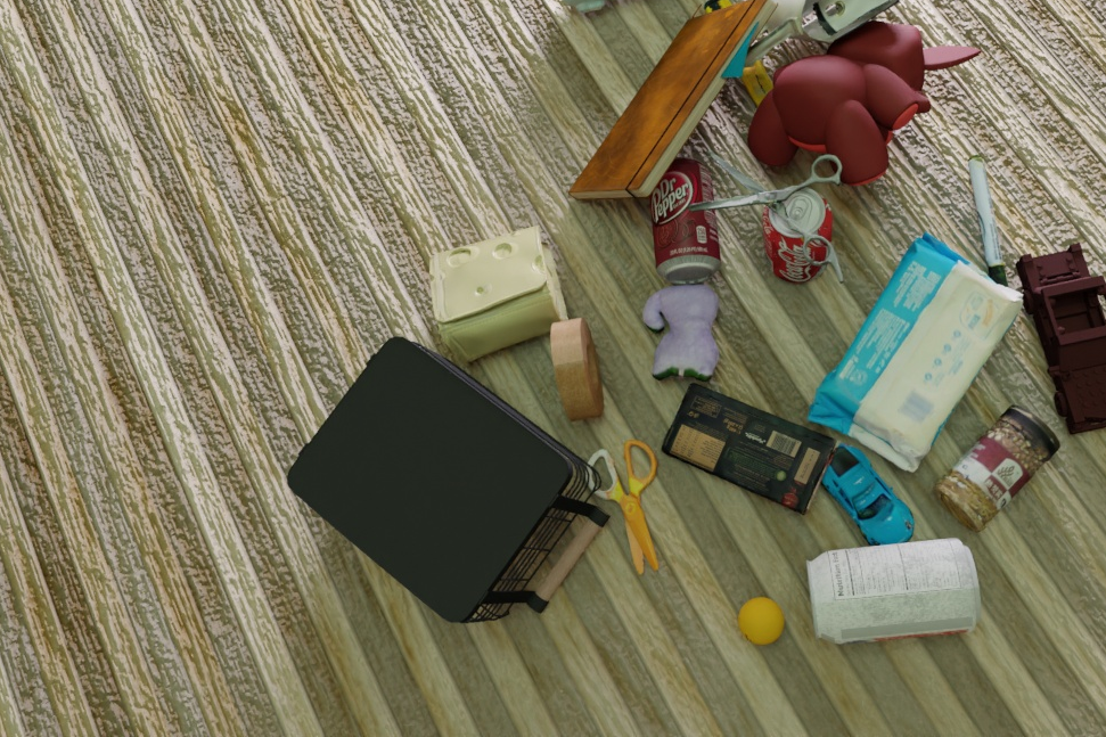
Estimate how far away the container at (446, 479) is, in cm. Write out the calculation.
Edge pixels: (335, 406), (566, 576)
Physical size across the line of sight ≈ 25.5 cm
Size in pixels = √((566 - 335)² + (576 - 406)²) = 287 px
Focal length ≈ 1050 px
Distance from the camera = focal length · physical size / size in pixels = 1050 · 25.5 / 287 = 93.3 cm
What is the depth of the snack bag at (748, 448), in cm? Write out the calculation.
Edge pixels: (676, 413), (821, 477)
Physical size across the line of sight ≈ 14.5 cm
Size in pixels = √((821 - 676)² + (477 - 413)²) = 158 px
Distance from the camera = focal length · physical size / size in pixels = 1050 · 14.5 / 158 = 96.4 cm
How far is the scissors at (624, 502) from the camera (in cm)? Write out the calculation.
Edge pixels: (627, 440), (656, 570)
Physical size across the line of sight ≈ 12.4 cm
Size in pixels = √((656 - 627)² + (570 - 440)²) = 133 px
Distance from the camera = focal length · physical size / size in pixels = 1050 · 12.4 / 133 = 97.9 cm
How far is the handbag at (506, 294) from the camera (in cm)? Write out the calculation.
Edge pixels: (433, 313), (558, 277)
Physical size across the line of sight ≈ 12.6 cm
Size in pixels = √((558 - 433)² + (313 - 277)²) = 130 px
Distance from the camera = focal length · physical size / size in pixels = 1050 · 12.6 / 130 = 101.8 cm
